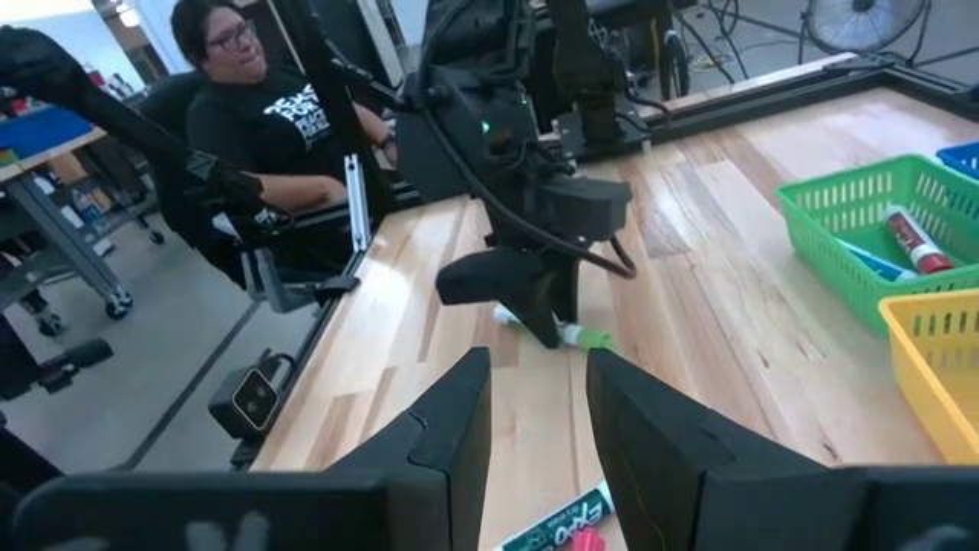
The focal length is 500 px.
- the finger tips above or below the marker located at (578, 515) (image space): above
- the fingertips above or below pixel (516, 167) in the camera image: below
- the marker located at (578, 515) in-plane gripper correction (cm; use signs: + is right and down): [4.0, 17.2]
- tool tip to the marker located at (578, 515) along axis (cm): 12.4
